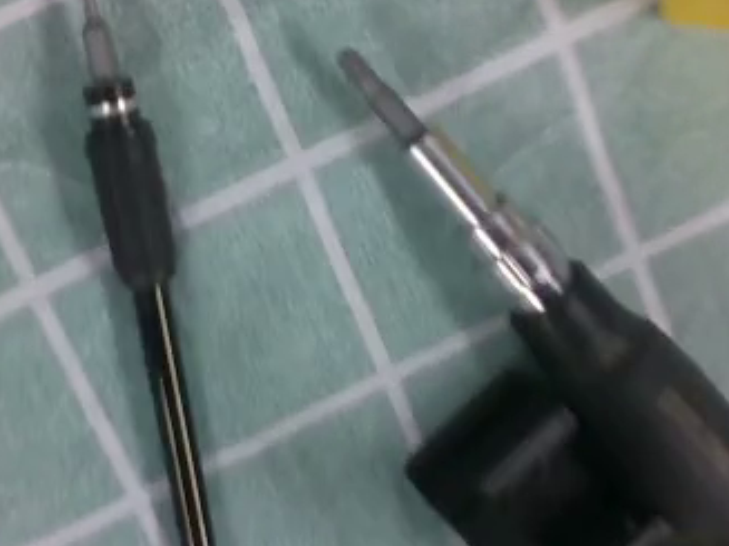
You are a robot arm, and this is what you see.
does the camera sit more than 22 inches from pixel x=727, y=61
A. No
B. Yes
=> A.
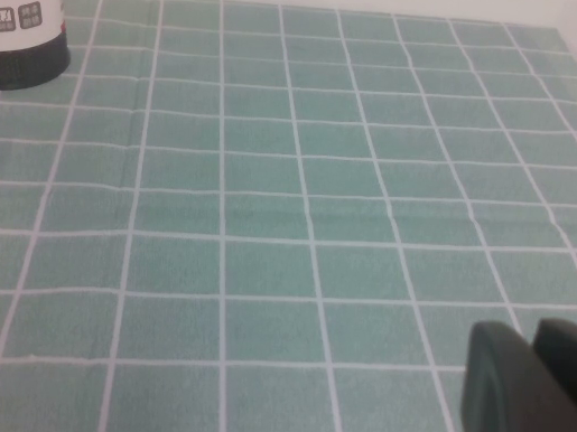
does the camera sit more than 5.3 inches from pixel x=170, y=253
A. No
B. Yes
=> B.
